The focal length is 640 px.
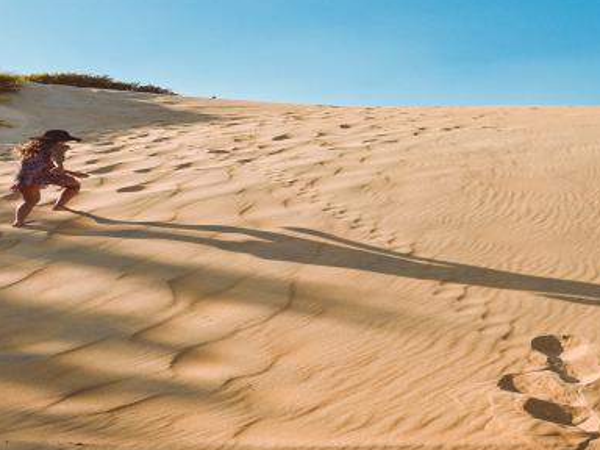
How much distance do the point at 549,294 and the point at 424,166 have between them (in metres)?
3.25

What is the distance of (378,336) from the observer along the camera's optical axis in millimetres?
3023

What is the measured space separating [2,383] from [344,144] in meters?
5.63

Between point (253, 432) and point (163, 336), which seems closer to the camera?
point (253, 432)

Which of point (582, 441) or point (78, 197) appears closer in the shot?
point (582, 441)

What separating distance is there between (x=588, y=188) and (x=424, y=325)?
10.2ft

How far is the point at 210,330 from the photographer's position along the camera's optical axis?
3173 mm

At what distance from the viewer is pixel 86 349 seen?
3.03 meters

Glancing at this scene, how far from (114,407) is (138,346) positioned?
54 centimetres

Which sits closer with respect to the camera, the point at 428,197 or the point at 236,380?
the point at 236,380

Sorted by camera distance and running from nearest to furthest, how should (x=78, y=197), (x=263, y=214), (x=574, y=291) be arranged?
(x=574, y=291) → (x=263, y=214) → (x=78, y=197)

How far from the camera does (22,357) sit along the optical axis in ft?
9.74

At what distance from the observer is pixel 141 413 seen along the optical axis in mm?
2448

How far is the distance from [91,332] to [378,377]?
1433 mm

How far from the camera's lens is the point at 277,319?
3.27 m

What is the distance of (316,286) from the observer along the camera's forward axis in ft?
12.1

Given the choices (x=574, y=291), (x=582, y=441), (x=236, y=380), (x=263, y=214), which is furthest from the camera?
(x=263, y=214)

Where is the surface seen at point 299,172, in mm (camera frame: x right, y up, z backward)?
(-2, 522, -6434)

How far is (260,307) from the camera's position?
3436mm

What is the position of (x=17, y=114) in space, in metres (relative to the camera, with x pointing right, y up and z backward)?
(-5.33, 2.11, -12.82)

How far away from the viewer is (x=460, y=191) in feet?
18.1

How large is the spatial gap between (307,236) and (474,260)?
120 cm

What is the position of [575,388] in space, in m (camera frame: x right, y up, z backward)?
(1.06, -0.63, -2.42)
